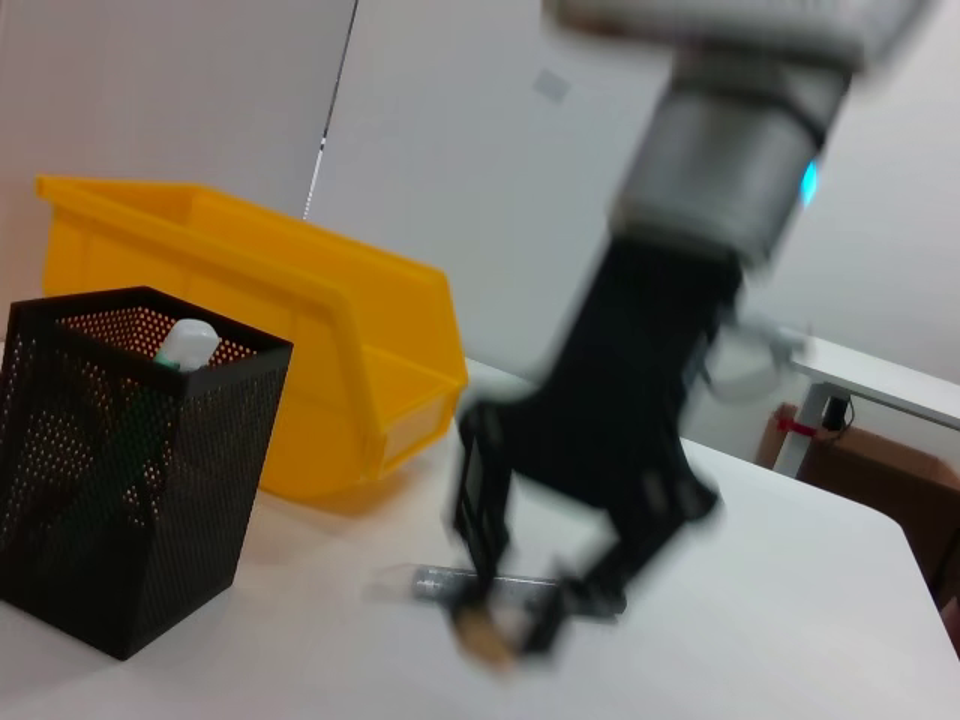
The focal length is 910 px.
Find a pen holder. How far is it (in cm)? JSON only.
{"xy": [131, 456], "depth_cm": 30.4}
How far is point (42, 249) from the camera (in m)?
0.57
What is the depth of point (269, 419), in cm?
35.8
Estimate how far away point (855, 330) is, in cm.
252.3
